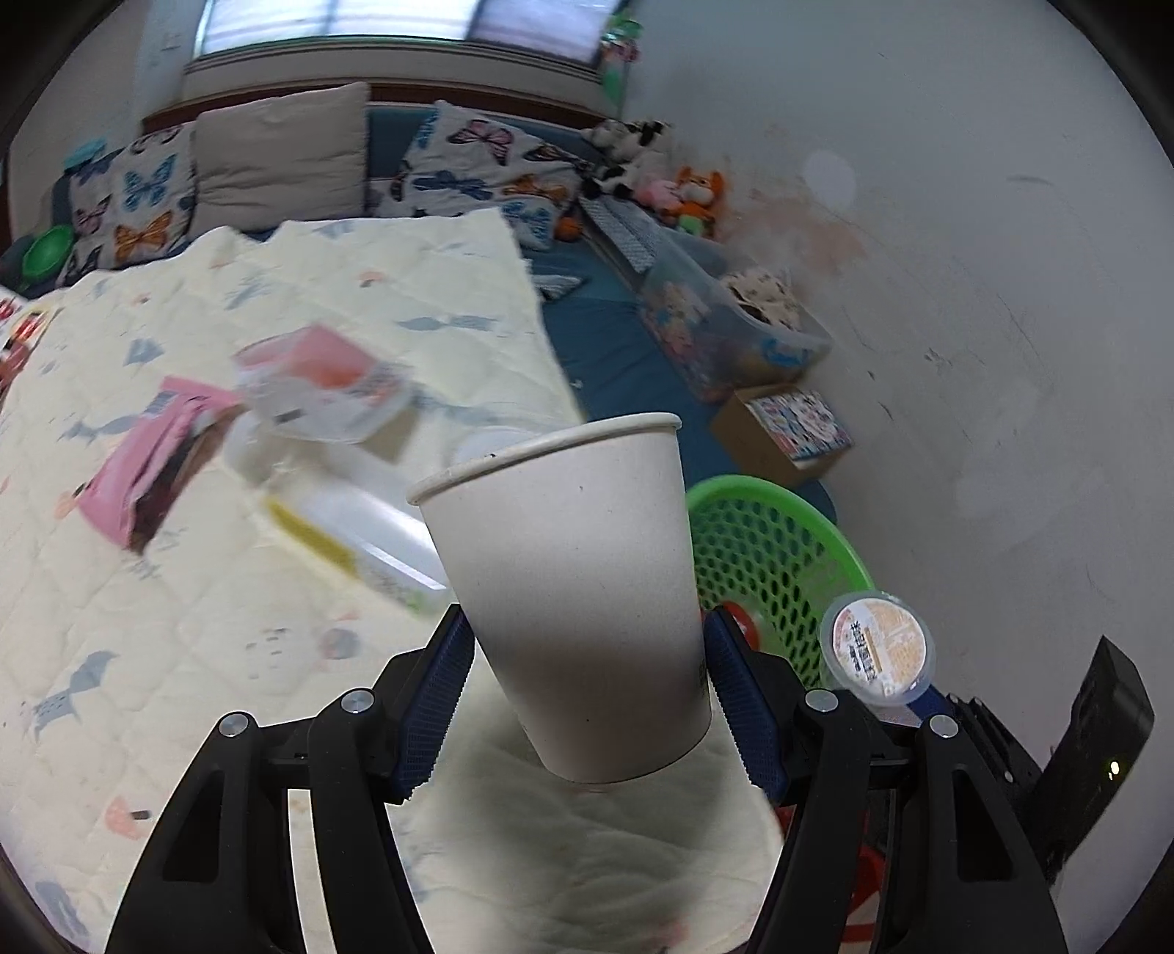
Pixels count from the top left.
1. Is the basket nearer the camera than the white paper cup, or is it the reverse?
the white paper cup
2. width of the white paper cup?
5 cm
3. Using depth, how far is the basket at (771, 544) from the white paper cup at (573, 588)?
44 cm
